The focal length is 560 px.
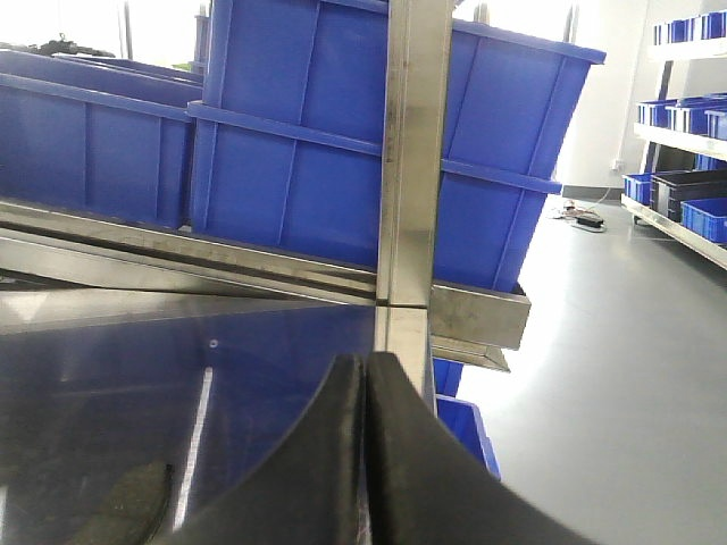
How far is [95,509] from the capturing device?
0.332 metres

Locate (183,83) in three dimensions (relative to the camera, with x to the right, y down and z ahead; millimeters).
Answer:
(-305, -294, 958)

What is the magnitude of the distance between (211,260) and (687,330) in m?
2.726

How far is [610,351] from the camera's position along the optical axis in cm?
253.3

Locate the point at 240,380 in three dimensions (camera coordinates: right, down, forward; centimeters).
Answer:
(-10.5, 10.8, 48.1)

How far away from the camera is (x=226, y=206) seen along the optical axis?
740 millimetres

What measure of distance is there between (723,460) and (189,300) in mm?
1942

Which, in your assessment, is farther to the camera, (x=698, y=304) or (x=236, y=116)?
(x=698, y=304)

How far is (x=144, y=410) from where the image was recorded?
43.3 centimetres

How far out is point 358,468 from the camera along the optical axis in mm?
82

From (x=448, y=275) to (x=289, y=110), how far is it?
0.297m

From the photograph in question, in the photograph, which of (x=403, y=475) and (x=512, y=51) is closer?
(x=403, y=475)

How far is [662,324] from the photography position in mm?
2807

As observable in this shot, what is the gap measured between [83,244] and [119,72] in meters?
0.384

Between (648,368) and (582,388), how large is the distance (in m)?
0.385

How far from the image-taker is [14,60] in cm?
88.0

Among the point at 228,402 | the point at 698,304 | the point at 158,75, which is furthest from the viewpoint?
the point at 698,304

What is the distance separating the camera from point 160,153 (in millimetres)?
763

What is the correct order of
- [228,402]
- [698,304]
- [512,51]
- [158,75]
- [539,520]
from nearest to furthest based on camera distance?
[539,520] → [228,402] → [512,51] → [158,75] → [698,304]

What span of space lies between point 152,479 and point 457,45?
0.539m

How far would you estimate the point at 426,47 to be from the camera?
22.69 inches

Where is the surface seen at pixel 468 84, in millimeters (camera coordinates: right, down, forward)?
(126, -205, 670)

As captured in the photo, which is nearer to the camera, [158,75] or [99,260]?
[99,260]
